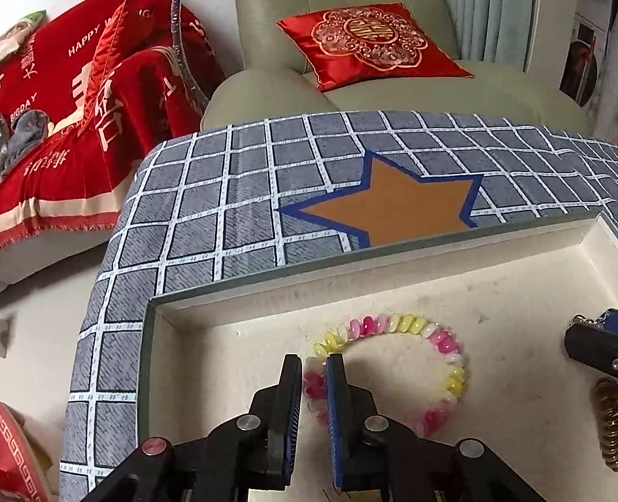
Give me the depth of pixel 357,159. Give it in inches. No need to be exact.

Pixel 357,159 lies at roughly 10 inches from the camera.

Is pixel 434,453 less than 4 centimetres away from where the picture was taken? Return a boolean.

false

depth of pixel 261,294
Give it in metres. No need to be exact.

The distance between the lens and pixel 261,294 is 0.14 metres.

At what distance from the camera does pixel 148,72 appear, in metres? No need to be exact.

Pixel 148,72 has a depth from the camera of 0.52 metres.

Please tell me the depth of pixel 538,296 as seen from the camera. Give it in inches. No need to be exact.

From the lens, pixel 538,296 is about 6 inches away.

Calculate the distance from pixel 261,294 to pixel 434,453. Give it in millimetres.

The estimated distance from pixel 434,453 to pixel 261,294 is 98 millimetres.

